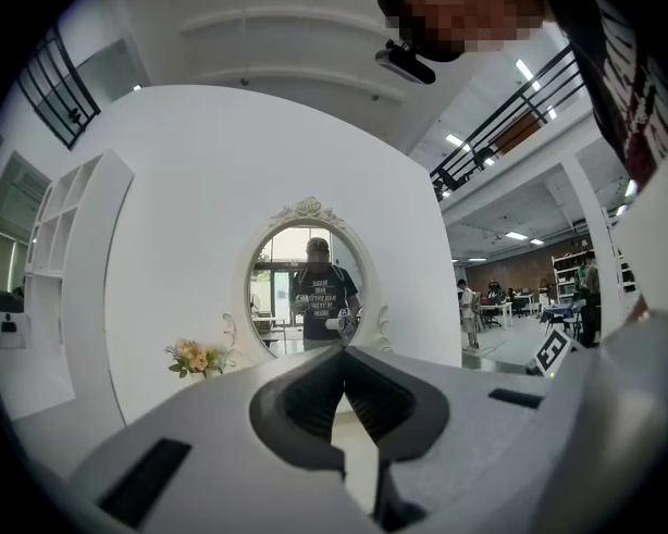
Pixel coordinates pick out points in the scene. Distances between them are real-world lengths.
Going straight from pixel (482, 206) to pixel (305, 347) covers 3334 mm.
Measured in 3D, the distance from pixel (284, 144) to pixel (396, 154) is 695 mm.
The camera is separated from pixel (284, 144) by 696 mm.
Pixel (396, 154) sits 903 mm from the camera.
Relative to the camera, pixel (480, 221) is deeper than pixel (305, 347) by 2106 mm.
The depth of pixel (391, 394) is 59 mm.
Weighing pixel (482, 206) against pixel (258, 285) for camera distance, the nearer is pixel (258, 285).
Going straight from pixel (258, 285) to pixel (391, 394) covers 586 mm.
